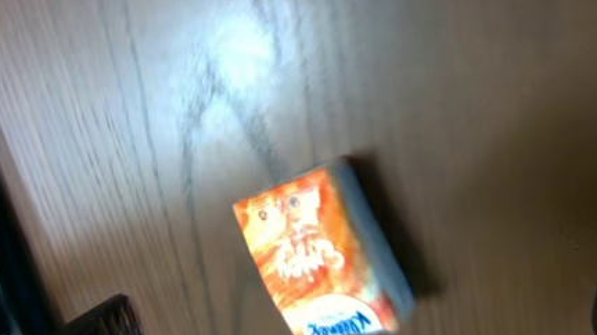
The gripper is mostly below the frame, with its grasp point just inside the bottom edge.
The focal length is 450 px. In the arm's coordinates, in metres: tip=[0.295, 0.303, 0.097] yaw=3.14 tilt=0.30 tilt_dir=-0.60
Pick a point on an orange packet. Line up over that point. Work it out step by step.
Orange packet: at (334, 281)
Where the gripper would land: (415, 176)
Error right in the picture: about -0.028 m
Error up in the picture: about -0.037 m
Picture right, in the arm's axes = (cos(yaw), sin(yaw)) = (cos(3.14), sin(3.14)) = (-1.000, 0.002)
Picture up, in the arm's axes = (-sin(yaw), cos(yaw)) = (-0.002, -1.000)
Move = error right * picture right + error up * picture up = -0.028 * (-1.000, 0.002) + (-0.037) * (-0.002, -1.000) = (0.028, 0.037) m
New position = tip + move = (0.295, 0.303) + (0.028, 0.037) = (0.323, 0.340) m
Length of the move = sqrt(0.028^2 + 0.037^2) = 0.046 m
Already lined up (within 0.02 m)? 0.046 >= 0.02, so no
